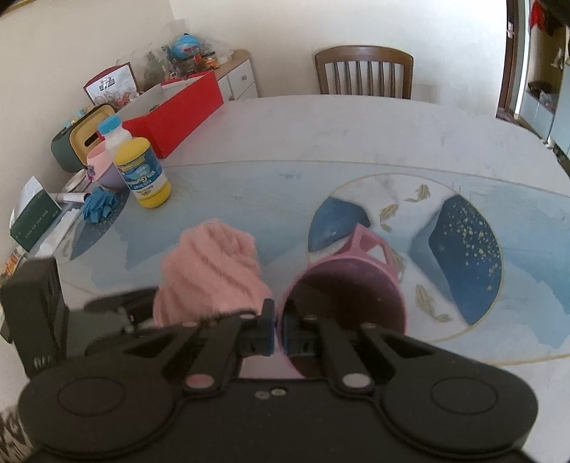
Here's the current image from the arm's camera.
1. Distance, pixel (208,76) to pixel (372,193)? Use inches.
Estimated: 21.0 inches.
2. In the actual world, pixel (233,46) is how far from pixel (301,169)? Use inches.
~43.4 inches
3. Say how much deeper pixel (208,76) sits than pixel (372,193). Use inches.
Close to 9.3 inches.
4. which is nearer, pixel (214,413) or pixel (62,162)
Should be pixel (214,413).
5. Pixel (301,169) — depth? Use inches.
It's about 15.7 inches away.
6. Range to pixel (172,282)? Use inches.
Approximately 7.3 inches.
